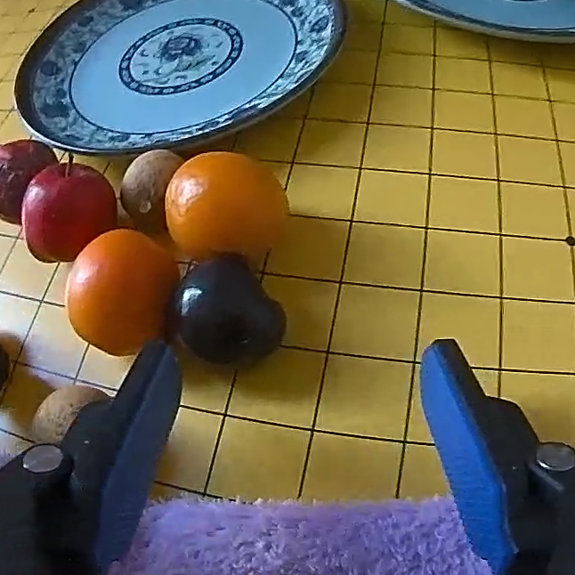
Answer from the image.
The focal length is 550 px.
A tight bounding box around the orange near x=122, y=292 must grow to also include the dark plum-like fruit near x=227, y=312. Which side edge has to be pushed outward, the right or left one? right
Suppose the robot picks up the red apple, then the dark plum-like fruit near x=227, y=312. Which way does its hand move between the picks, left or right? right
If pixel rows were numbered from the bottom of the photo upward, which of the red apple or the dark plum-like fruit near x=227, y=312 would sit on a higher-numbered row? the red apple
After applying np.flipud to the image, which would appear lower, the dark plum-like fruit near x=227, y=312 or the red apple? the red apple
